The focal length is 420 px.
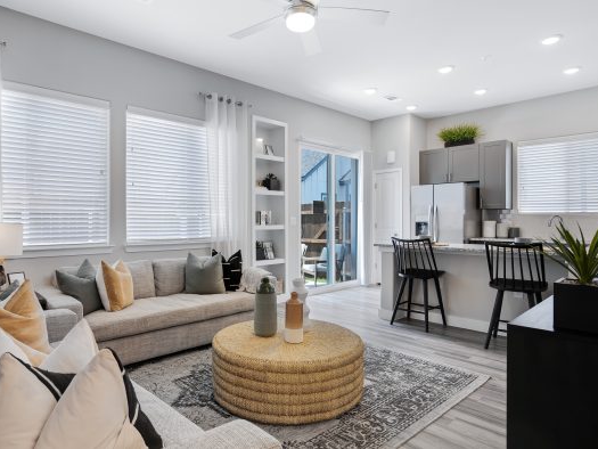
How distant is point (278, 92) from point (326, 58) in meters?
1.30

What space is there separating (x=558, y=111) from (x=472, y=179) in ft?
4.68

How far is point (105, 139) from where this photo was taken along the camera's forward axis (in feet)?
13.3

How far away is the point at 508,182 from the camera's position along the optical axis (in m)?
6.52

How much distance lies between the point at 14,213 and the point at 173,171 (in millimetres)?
1658

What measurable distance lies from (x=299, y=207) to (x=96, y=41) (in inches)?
132

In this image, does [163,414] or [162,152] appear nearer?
[163,414]

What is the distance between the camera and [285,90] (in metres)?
5.79

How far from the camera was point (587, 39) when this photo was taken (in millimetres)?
4331

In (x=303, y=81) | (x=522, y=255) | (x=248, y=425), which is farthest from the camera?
(x=303, y=81)

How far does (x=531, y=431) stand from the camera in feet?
5.05

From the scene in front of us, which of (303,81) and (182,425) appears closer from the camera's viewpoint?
(182,425)

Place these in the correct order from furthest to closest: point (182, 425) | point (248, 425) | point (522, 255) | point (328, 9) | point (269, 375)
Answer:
point (522, 255), point (328, 9), point (269, 375), point (182, 425), point (248, 425)

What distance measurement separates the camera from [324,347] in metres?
2.49

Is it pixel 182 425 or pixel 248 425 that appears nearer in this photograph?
pixel 248 425

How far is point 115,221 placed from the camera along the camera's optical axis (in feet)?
13.6

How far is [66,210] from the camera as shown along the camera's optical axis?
3.79 metres

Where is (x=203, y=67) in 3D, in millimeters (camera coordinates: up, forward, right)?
(1839, 4867, -1130)

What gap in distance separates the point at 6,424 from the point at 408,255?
4222 mm

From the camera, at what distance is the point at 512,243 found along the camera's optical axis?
379 cm

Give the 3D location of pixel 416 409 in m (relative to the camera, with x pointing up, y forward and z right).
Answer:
(-1.12, 2.61, 0.70)

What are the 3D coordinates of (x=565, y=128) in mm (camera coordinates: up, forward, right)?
(1345, 6190, 3700)

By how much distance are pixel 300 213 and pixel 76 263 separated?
10.6ft
